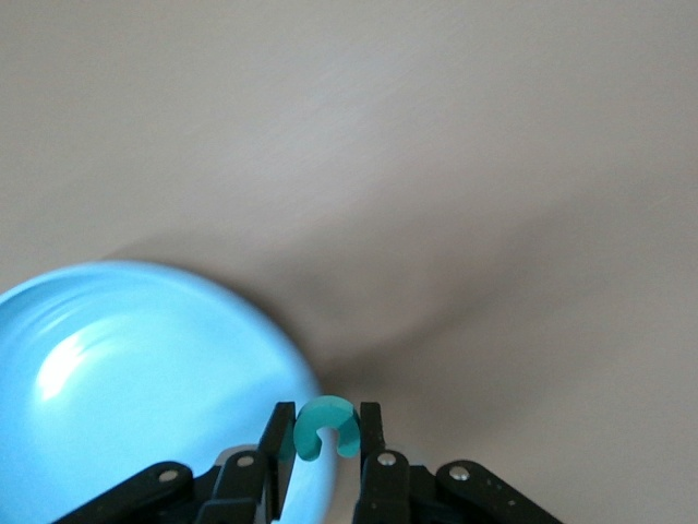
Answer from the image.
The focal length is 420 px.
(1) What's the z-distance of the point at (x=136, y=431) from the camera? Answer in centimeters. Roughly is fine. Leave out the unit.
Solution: 23
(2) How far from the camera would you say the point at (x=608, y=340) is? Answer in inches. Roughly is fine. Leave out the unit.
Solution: 9
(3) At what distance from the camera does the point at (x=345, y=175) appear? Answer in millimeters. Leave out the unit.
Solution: 209
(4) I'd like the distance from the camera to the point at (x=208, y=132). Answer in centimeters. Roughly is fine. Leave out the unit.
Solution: 21
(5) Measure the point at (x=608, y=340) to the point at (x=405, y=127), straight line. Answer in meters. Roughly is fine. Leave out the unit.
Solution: 0.15
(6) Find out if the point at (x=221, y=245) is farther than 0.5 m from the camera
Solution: No.
